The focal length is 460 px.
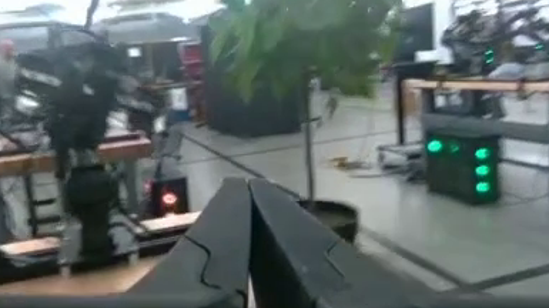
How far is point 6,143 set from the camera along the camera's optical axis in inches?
77.73

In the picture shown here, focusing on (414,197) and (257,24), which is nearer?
(257,24)

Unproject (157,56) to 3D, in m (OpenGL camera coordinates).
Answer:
(-1.372, 1.144, -5.230)

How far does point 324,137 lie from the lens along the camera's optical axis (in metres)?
5.40

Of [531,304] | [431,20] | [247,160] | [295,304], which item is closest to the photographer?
[531,304]

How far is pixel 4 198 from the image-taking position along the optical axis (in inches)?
72.99

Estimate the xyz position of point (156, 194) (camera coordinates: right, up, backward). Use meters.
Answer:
(-0.710, -0.241, -2.712)

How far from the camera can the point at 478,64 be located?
3906 mm

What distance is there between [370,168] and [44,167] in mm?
3214

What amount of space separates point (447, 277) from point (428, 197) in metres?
1.35

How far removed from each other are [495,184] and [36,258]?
11.238 ft

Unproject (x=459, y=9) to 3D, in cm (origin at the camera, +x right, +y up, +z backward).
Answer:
(153.8, 122.5, -406.2)

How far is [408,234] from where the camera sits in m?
3.05

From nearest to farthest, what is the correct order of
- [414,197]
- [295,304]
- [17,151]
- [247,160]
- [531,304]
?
[531,304] < [295,304] < [17,151] < [414,197] < [247,160]

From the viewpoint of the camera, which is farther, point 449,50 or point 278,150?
point 278,150

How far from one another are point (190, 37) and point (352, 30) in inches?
199.00

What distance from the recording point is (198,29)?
530.4 cm

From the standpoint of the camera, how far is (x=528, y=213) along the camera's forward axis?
129.39 inches

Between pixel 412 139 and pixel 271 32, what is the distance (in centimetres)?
448.8

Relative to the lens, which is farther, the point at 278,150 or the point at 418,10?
the point at 278,150

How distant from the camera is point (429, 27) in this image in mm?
4386

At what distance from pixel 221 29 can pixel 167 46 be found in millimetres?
4995

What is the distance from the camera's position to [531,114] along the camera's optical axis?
11.462 ft
